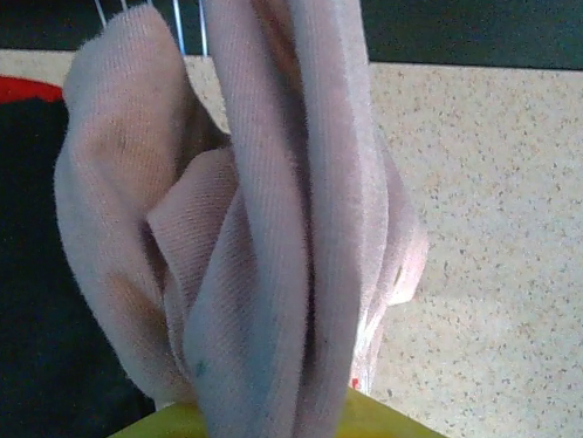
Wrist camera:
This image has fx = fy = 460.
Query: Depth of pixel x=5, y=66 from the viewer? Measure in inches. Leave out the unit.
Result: 13.8
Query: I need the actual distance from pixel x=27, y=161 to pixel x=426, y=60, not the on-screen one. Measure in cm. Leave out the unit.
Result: 32.2
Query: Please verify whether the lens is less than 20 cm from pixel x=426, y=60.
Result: nope
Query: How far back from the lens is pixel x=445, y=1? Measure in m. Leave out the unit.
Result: 0.341
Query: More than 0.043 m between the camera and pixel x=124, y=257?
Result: yep
